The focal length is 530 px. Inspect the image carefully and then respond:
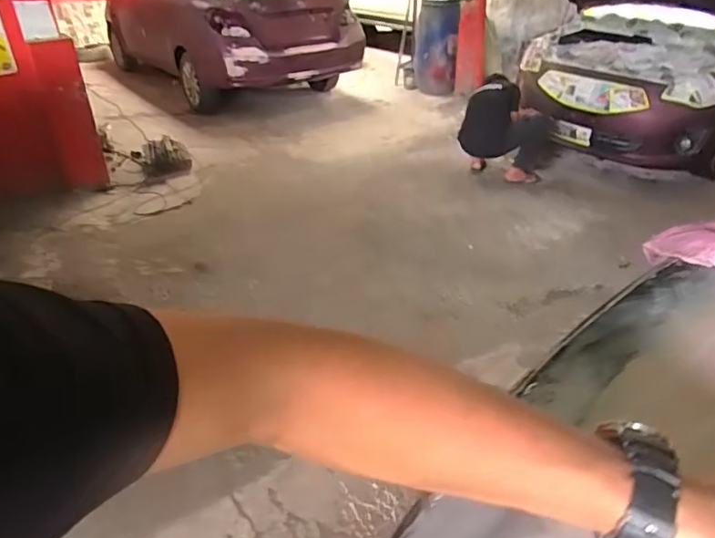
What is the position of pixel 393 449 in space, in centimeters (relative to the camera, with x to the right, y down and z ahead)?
(1.8, 9.1, 27.5)

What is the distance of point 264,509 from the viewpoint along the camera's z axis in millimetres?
1624

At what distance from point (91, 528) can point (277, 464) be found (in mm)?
559

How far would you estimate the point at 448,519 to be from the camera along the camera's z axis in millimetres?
324

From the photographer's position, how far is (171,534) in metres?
1.568

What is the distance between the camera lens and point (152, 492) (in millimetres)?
1727

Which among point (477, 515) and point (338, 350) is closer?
point (338, 350)

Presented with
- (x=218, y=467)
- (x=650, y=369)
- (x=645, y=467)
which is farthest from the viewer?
(x=218, y=467)

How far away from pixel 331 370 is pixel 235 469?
166.3 centimetres

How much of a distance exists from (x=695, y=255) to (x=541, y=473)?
1.261 feet

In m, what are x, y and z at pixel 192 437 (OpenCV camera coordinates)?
(-0.072, 0.073, 0.238)

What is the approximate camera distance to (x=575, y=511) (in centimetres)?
26.6

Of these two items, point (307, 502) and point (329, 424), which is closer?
point (329, 424)

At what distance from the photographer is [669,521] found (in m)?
0.248

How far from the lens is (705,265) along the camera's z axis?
52.5cm

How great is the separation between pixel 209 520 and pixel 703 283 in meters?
1.508

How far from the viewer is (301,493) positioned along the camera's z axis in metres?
1.643

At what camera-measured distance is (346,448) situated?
0.279m

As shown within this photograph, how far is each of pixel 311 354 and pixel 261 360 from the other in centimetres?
2.6

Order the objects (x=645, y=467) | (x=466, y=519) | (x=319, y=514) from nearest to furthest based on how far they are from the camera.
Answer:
(x=645, y=467) → (x=466, y=519) → (x=319, y=514)

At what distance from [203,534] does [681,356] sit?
1.486m

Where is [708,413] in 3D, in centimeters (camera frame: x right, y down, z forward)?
(24.2, 9.9, 36.8)
